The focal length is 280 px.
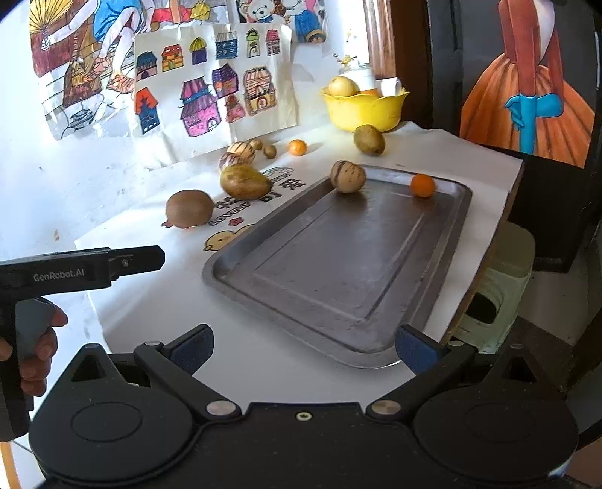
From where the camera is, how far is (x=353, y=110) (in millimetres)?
521

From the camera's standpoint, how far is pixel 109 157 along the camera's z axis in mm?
364

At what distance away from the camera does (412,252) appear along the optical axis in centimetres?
25.5

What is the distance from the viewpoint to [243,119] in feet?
1.652

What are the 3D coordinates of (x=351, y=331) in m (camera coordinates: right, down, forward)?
(0.034, 0.052, 0.197)

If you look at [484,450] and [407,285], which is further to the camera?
[407,285]

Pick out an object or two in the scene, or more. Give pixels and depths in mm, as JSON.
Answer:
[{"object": "grey metal tray", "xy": [338, 271], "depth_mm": 250}, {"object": "yellow-green pear", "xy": [245, 181], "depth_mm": 352}, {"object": "yellow bowl", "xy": [363, 109], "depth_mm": 511}, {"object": "striped tan melon", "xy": [347, 175], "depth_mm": 337}, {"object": "small orange", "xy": [422, 184], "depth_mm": 320}, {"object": "brown kiwi", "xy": [189, 208], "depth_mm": 312}]

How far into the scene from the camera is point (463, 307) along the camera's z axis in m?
0.202

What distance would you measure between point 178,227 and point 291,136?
395 millimetres

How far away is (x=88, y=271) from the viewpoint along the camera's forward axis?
11.8cm

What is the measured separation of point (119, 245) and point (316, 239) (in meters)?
0.275

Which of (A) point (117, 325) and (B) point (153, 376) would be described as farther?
(A) point (117, 325)

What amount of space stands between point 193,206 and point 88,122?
26.2 centimetres

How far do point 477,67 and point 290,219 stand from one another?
817mm

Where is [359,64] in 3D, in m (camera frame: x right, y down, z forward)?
(0.134, -0.472, 0.553)

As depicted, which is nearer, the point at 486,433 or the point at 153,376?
the point at 486,433

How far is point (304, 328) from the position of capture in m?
0.189

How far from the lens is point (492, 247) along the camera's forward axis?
255 millimetres
